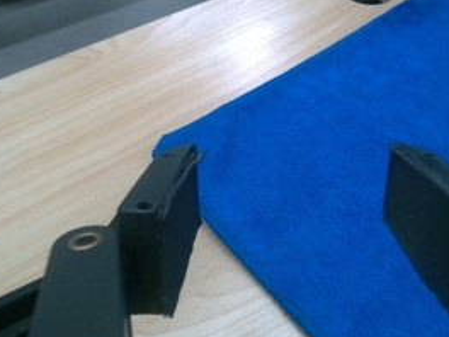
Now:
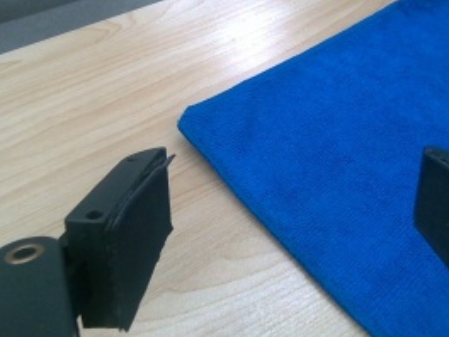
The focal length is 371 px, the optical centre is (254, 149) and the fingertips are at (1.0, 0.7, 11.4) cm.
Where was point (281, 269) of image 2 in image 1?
[257, 307]
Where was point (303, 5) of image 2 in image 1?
[287, 23]
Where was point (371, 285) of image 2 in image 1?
[352, 322]
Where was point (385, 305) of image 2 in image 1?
out of view
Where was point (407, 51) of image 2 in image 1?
[393, 67]
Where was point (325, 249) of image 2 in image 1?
[304, 283]
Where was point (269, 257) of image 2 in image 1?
[245, 294]
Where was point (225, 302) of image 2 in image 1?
out of view
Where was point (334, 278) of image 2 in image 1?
[312, 315]
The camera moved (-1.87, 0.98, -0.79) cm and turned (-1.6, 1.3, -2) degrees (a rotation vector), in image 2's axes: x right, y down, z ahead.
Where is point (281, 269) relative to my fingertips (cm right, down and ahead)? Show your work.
Match in image 1: (257, 307)
Lens distortion: small
Without the rotation = (257, 307) rotated by (1.6, -1.3, 2) degrees = (243, 295)
Shift in x = 243 - 281 = -38 px
Pixels from centre = 243 - 254 = -11 px
Depth = (focal length * move right - pixels from centre * move ahead) / shift = (371 * (-1.87) - (-11) * (-0.79)) / (-38) = (-693.77 - 8.69) / (-38) = -702.46 / (-38) = 18.5 cm
Right of the camera = (x - centre x) * depth / focal length = (281 - 254) * 18.5 / 371 = 1.3 cm
Down from the camera = (y - centre y) * depth / focal length = (269 - 149) * 18.5 / 371 = 6.0 cm
Offset = (right, down, depth) - fingertips = (1.3, 6.0, 18.5) - (1.0, 0.7, 11.4) = (0.3, 5.3, 7.1) cm
Between the fingers? no
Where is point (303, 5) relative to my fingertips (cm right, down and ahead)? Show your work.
Match in image 1: (287, 23)
Lens distortion: small
Without the rotation = (287, 23) rotated by (1.6, -1.3, 2) degrees = (283, 13)
Shift in x = 283 - 303 = -20 px
Pixels from centre = 283 - 254 = 29 px
Depth = (focal length * move right - pixels from centre * move ahead) / shift = (371 * (-1.87) - 29 * (-0.79)) / (-20) = (-693.77 - (-22.91)) / (-20) = -670.86 / (-20) = 33.5 cm
Right of the camera = (x - centre x) * depth / focal length = (303 - 254) * 33.5 / 371 = 4.4 cm
Down from the camera = (y - centre y) * depth / focal length = (5 - 149) * 33.5 / 371 = -13.0 cm
Offset = (right, down, depth) - fingertips = (4.4, -13.0, 33.5) - (1.0, 0.7, 11.4) = (3.4, -13.7, 22.1) cm
Between the fingers? no
